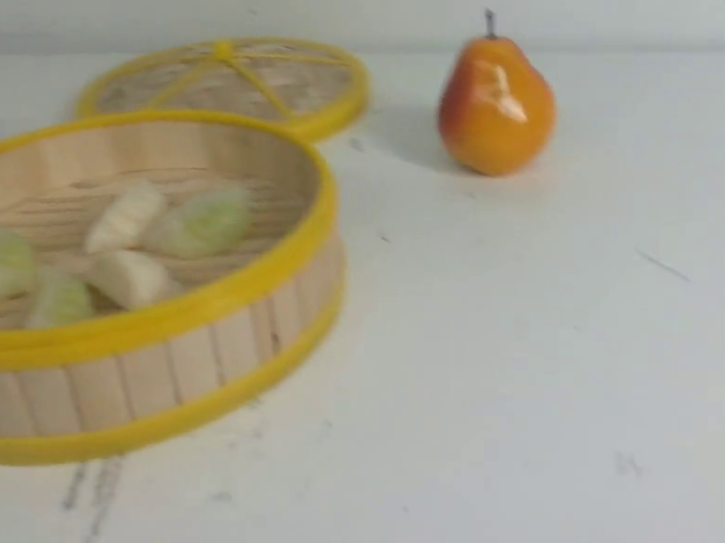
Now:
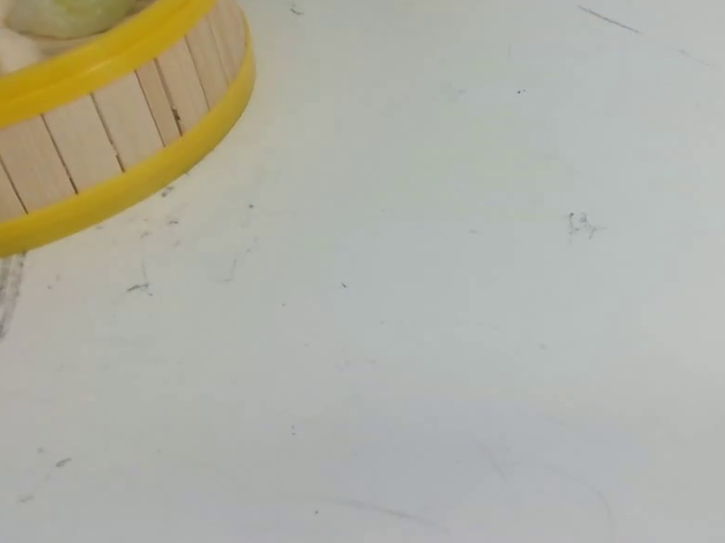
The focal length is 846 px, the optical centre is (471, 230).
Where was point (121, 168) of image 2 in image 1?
[220, 383]
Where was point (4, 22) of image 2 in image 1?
[137, 242]
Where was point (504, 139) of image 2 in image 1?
[564, 381]
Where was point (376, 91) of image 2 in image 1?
[450, 323]
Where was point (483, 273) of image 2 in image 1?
[536, 518]
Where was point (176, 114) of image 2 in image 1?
[274, 337]
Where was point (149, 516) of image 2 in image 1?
out of view
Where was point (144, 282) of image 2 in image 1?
[227, 496]
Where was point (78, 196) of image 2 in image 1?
[180, 407]
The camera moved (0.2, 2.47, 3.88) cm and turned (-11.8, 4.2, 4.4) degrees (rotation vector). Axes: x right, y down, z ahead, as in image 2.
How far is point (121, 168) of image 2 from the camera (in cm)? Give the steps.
In image 1: (220, 383)
Lens distortion: small
Corrected for the turn = (220, 383) rotated by (11.8, -4.2, -4.4) degrees = (162, 230)
Shift in y = 230 - 168 = 62 px
Pixels from centre = 230 - 230 = 0 px
Depth = (focal length * move down - pixels from centre * move ahead) / shift = (846 * 2.47 - 0 * 3.88) / 62 = (2089.62 - 0) / 62 = 2089.62 / 62 = 33.7 cm
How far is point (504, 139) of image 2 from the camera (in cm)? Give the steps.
In image 1: (564, 381)
Lens distortion: small
Corrected for the turn = (564, 381) rotated by (11.8, -4.2, -4.4) degrees = (505, 200)
Shift in y = 200 - 139 = 61 px
Pixels from centre = 200 - 230 = -30 px
Depth = (focal length * move down - pixels from centre * move ahead) / shift = (846 * 2.47 - (-30) * 3.88) / 61 = (2089.62 - (-116.4)) / 61 = 2206.02 / 61 = 36.2 cm
